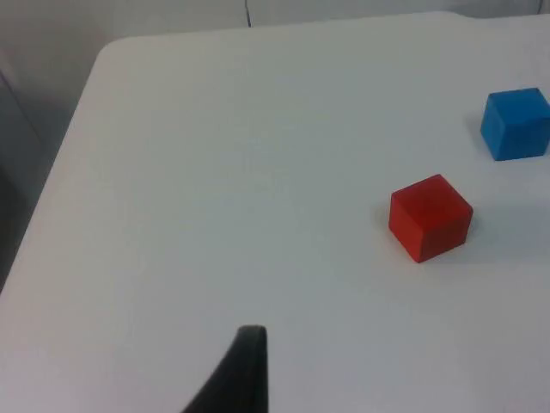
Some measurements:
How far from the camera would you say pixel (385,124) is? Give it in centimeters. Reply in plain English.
I'd say 59.6 centimeters.

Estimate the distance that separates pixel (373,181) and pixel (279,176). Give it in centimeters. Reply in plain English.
Around 9.8 centimeters.

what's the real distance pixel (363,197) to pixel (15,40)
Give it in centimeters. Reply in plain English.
Approximately 58.0 centimeters.

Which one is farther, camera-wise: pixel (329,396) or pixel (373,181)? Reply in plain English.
Pixel (373,181), it's more distant.

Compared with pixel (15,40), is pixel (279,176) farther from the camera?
No

